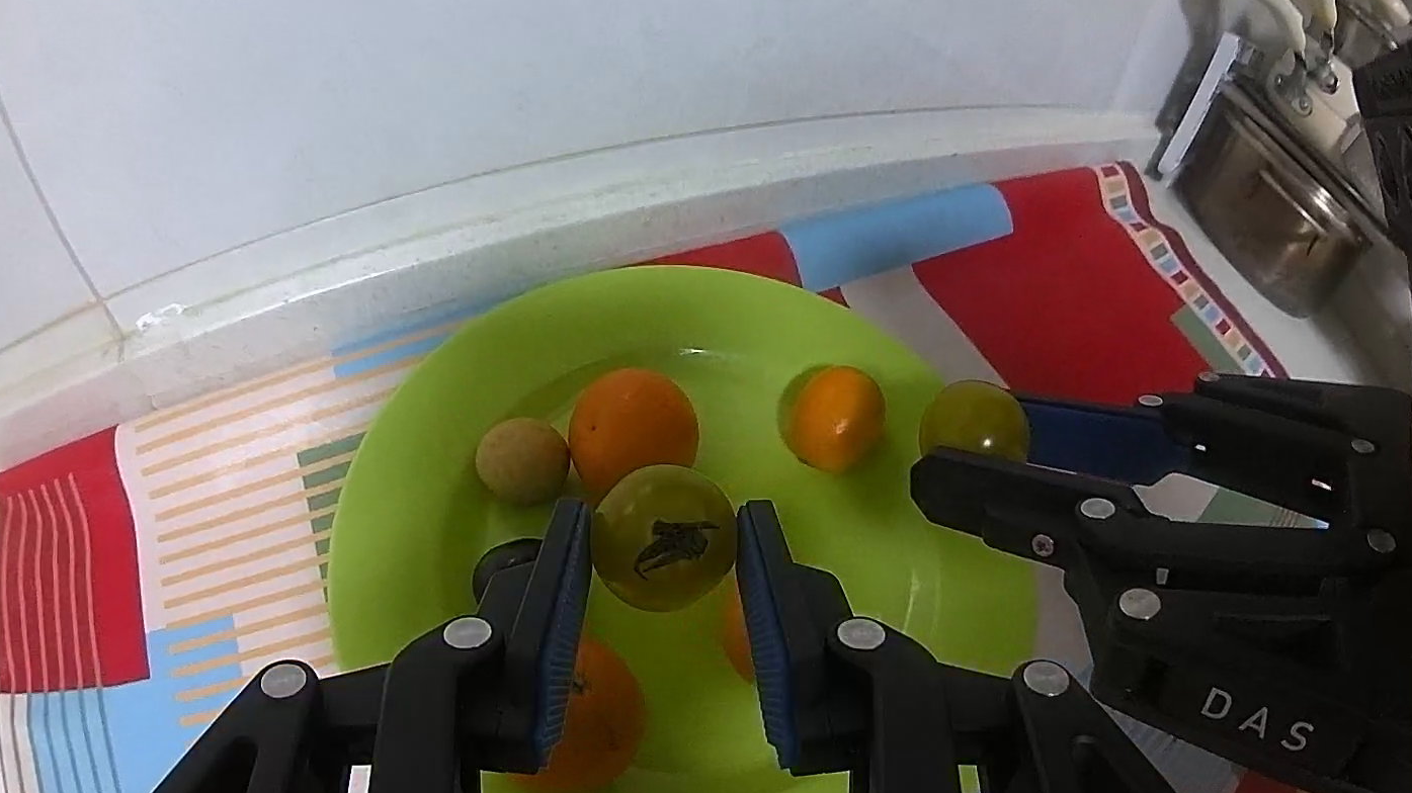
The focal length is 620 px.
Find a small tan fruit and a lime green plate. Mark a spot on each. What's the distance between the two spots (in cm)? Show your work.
Small tan fruit: at (524, 459), depth ~ 17.5 cm
Lime green plate: at (940, 576), depth ~ 17.6 cm
Offset across the image ~ 13.5 cm
Depth offset = 17.6 - 17.5 = 0.1 cm
Total distance = sqrt(offset across the image**2 + depth offset**2) = sqrt(13.5**2 + 0.1**2) = 13.5 cm
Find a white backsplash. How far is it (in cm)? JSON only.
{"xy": [468, 28], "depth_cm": 16.1}
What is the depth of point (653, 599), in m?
0.108
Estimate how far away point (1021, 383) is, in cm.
24.4
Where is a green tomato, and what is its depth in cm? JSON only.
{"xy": [666, 548], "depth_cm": 10.5}
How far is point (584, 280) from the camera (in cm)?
22.8
